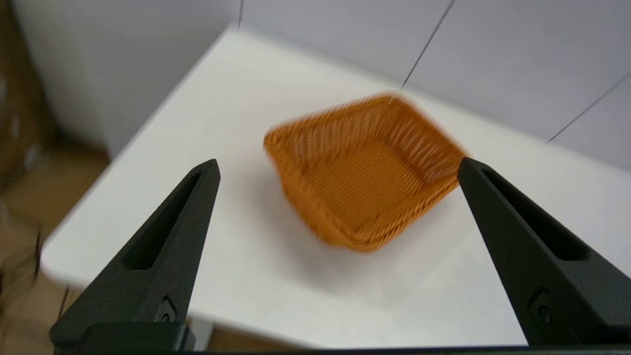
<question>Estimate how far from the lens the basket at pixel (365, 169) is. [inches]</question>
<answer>21</answer>
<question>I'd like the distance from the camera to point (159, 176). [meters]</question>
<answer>0.41</answer>
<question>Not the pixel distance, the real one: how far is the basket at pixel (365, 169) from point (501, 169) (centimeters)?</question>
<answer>33</answer>
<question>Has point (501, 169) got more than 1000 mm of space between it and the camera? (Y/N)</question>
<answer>N</answer>
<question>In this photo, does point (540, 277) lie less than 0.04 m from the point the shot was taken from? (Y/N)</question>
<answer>N</answer>
